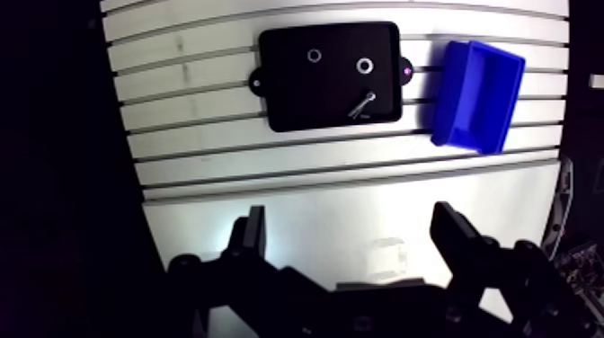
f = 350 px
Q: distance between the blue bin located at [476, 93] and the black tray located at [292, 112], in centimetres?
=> 30.2
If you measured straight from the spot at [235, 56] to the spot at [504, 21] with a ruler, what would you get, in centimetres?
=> 43.4
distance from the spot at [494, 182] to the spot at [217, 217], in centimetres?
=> 49.9
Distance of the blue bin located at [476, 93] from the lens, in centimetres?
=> 49.0
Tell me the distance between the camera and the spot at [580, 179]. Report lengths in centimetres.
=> 157.8
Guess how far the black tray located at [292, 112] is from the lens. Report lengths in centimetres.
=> 50.1
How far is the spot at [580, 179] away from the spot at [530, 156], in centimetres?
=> 171.0
